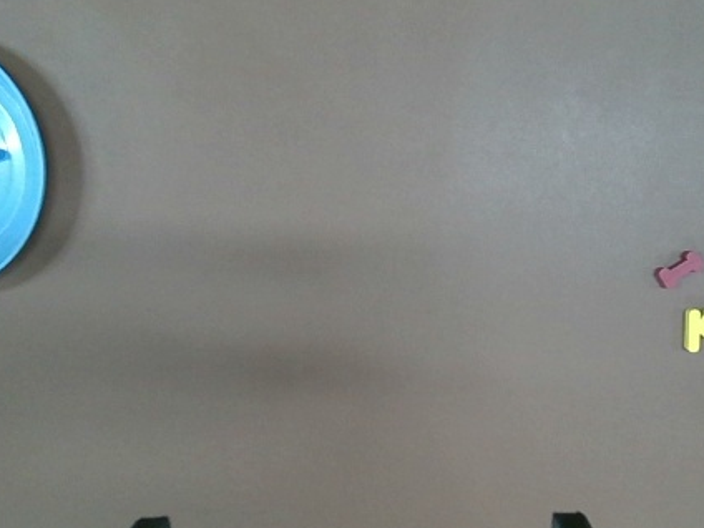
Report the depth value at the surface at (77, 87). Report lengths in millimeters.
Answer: about 506 mm
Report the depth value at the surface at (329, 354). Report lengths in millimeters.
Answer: about 504 mm
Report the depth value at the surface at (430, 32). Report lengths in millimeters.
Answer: about 467 mm
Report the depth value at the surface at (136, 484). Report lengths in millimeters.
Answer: about 538 mm
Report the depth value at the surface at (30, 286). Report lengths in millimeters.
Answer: about 529 mm
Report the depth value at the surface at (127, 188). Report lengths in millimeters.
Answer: about 510 mm
